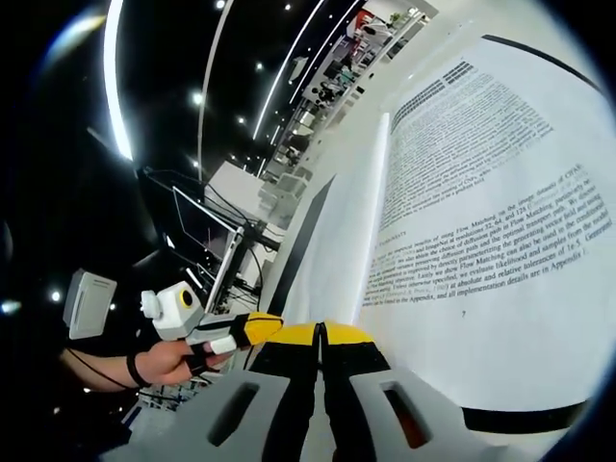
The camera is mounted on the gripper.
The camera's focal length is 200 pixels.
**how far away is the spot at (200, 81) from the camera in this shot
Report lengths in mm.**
2027

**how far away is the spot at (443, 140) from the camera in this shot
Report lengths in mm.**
107

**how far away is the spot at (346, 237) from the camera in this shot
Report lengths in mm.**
186

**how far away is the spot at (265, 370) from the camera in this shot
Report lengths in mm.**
62

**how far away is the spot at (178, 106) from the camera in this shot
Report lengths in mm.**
2084

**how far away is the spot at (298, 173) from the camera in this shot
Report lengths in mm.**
3249

